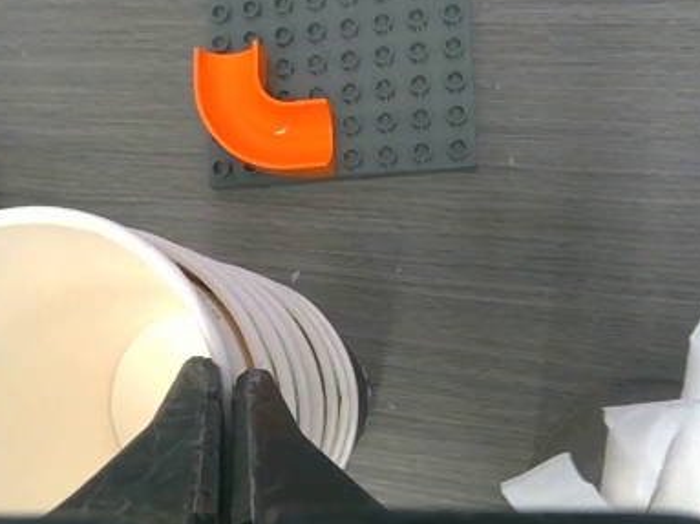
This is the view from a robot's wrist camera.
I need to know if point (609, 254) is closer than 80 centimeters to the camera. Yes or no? yes
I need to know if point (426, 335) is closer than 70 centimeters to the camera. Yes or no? yes
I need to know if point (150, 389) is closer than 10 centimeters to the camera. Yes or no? no
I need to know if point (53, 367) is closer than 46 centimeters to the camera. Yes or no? yes
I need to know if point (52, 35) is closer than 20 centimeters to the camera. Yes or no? no
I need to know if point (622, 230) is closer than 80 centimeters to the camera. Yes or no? yes
